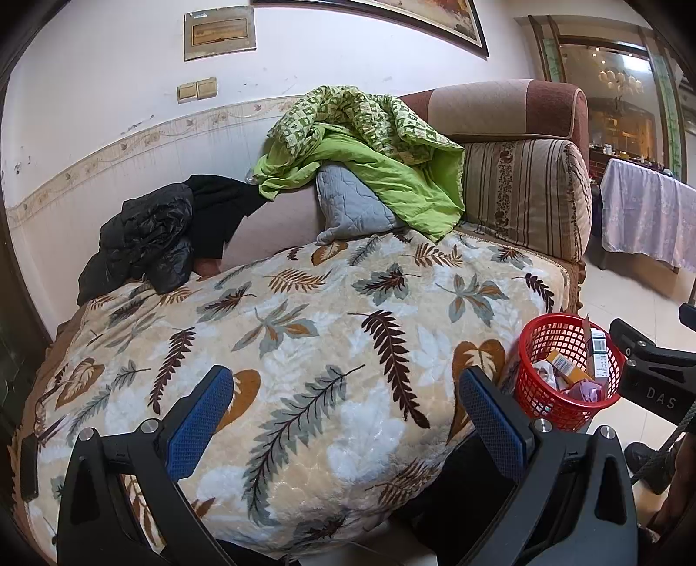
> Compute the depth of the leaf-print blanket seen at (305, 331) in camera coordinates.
45.4cm
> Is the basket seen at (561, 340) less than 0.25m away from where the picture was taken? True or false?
false
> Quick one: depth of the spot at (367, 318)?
46.2cm
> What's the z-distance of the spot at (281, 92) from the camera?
93.0cm
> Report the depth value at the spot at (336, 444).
26.5cm
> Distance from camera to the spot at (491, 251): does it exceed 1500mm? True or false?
false
